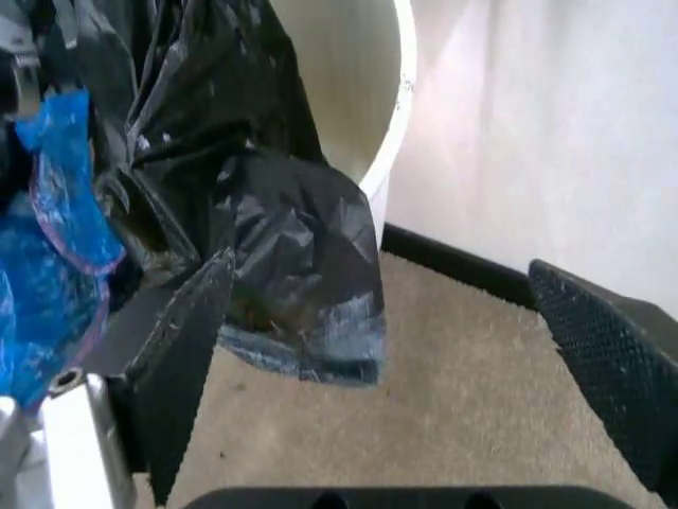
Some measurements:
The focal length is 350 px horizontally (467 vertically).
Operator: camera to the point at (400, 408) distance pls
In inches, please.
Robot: Roughly 20.0 inches from the viewpoint.
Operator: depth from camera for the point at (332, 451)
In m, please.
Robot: Approximately 0.481 metres.
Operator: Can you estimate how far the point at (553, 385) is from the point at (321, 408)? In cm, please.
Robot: Just about 34.5 centimetres.
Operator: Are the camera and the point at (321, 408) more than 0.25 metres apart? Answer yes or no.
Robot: Yes.
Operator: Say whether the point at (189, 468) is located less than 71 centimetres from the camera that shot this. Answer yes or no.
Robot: Yes.
